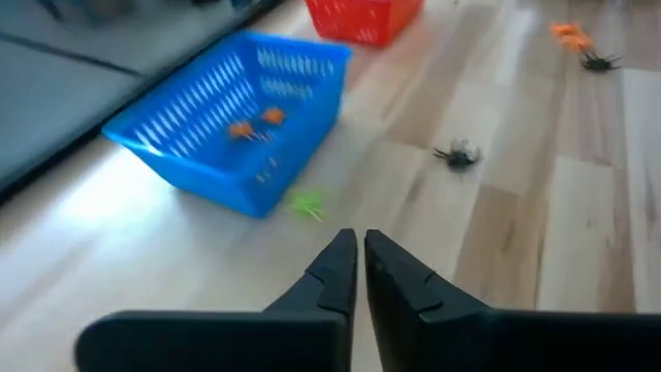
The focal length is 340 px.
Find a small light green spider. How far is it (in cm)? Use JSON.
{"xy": [306, 199], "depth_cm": 23.8}
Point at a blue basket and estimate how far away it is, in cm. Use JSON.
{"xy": [260, 72], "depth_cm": 30.9}
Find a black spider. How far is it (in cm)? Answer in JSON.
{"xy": [462, 158], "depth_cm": 24.9}
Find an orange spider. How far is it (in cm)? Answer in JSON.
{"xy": [274, 115], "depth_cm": 29.7}
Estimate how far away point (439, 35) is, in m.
0.381
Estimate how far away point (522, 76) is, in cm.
31.3
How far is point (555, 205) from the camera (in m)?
0.217
